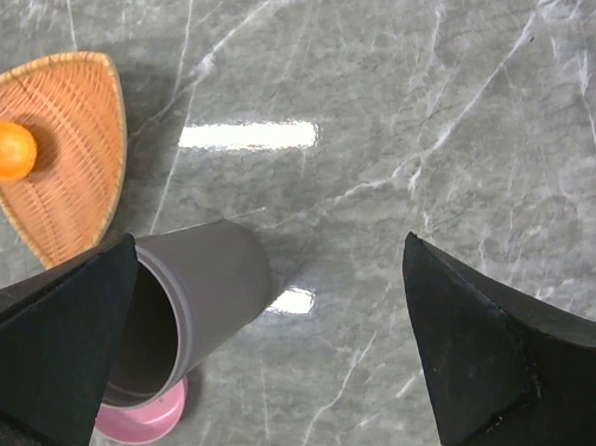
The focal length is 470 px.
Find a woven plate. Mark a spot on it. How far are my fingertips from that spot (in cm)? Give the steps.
Where the fingertips would meet: at (266, 246), depth ≈ 14.9 cm
Woven plate: at (64, 96), depth ≈ 47.1 cm
Ahead = object depth − fingertip depth = 47.1 − 14.9 = 32.2 cm
Right of the fingertips ≈ -21.6 cm
Down from the fingertips ≈ -11.1 cm
Distance = √(ahead² + right² + down²) = √(32.2² + (-21.6)² + (-11.1)²) = 40.3 cm
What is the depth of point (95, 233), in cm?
44.5
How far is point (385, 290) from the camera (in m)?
0.395
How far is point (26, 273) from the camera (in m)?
0.520
